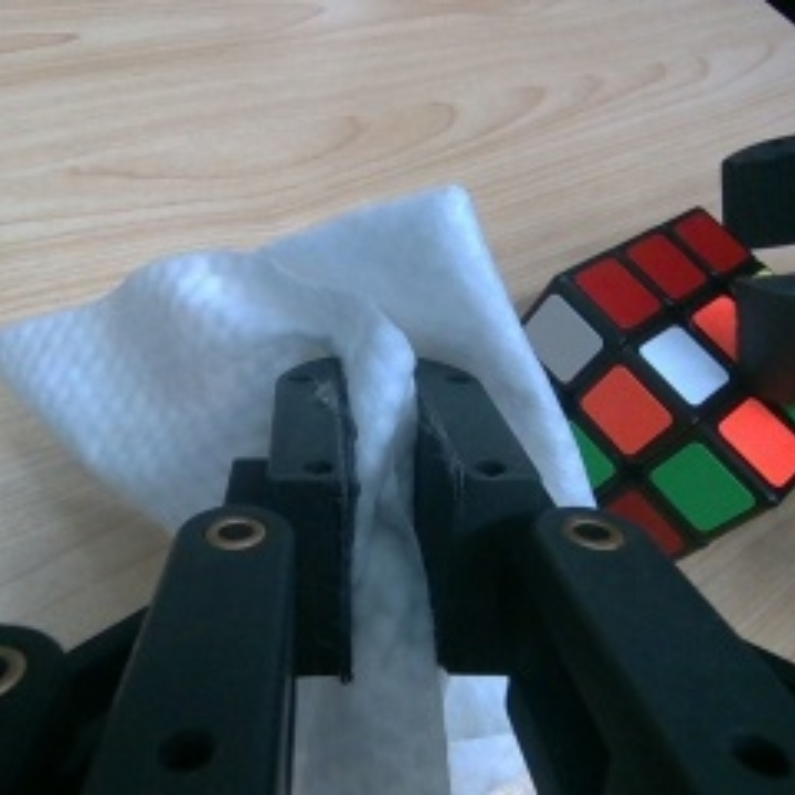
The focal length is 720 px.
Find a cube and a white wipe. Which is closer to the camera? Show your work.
Cube: pixel (664, 412), depth ~ 12.9 cm
White wipe: pixel (266, 349), depth ~ 9.5 cm
Depths: 9.5 < 12.9
Closer to the camera: white wipe
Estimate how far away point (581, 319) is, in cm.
13.7
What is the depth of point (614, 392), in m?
0.134
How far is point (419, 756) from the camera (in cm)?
8.1
